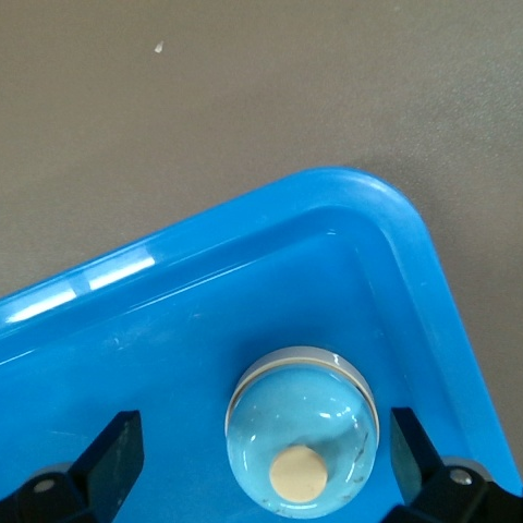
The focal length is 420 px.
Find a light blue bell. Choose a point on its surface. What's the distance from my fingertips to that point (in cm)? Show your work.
Where the fingertips would meet: at (265, 416), depth ≈ 16.4 cm
Light blue bell: at (302, 425), depth ≈ 15.0 cm
Ahead = object depth - fingertip depth = 15.0 - 16.4 = -1.4 cm
Right of the fingertips ≈ 1.4 cm
Down from the fingertips ≈ -0.2 cm
Straight-line distance = √(ahead² + right² + down²) = √((-1.4)² + 1.4² + (-0.2)²) = 2.0 cm
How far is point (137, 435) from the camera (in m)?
0.15
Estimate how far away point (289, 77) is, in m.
0.17
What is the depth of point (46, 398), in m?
0.20
